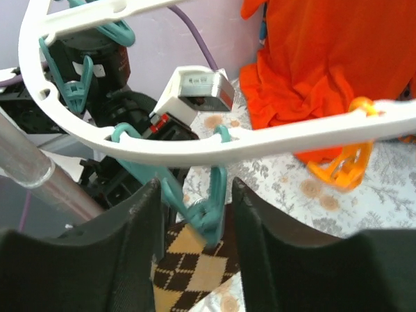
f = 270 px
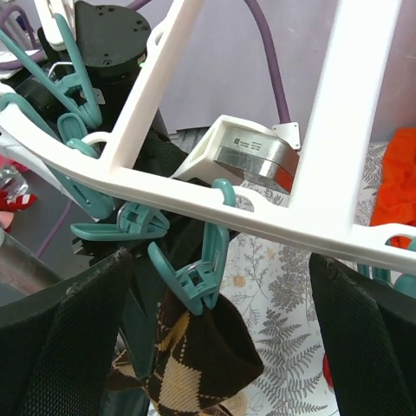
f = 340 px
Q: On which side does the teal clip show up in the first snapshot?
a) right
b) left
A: b
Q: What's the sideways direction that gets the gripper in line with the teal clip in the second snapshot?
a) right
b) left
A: b
